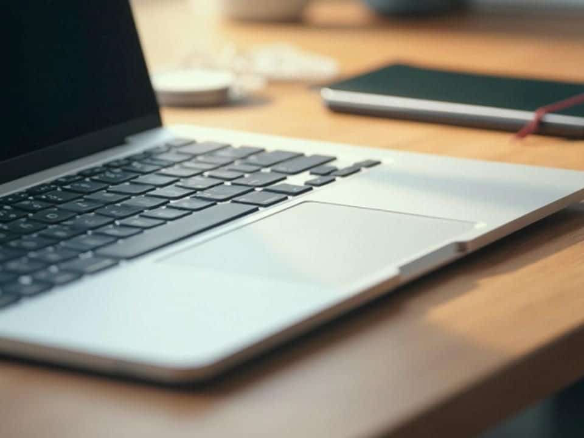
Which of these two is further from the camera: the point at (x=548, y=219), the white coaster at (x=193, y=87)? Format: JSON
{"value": "white coaster at (x=193, y=87)"}

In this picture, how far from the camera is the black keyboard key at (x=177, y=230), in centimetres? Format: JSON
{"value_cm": 73.6}

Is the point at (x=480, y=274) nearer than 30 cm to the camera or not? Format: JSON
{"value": false}

